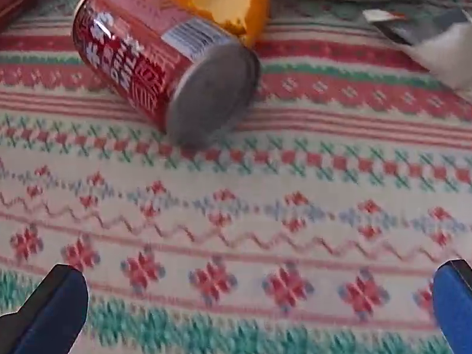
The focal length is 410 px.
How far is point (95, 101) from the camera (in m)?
0.211
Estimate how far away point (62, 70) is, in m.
0.227
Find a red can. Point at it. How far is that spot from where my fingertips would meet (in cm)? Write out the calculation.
Where the fingertips would meet: at (265, 246), depth ≈ 12.9 cm
Red can: at (168, 59), depth ≈ 16.1 cm
Forward = object depth - fingertip depth = 16.1 - 12.9 = 3.2 cm
Right of the fingertips ≈ -3.9 cm
Down from the fingertips ≈ -6.6 cm
Distance = sqrt(forward^2 + right^2 + down^2) = sqrt(3.2^2 + (-3.9)^2 + (-6.6)^2) = 8.3 cm
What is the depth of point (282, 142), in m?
0.191
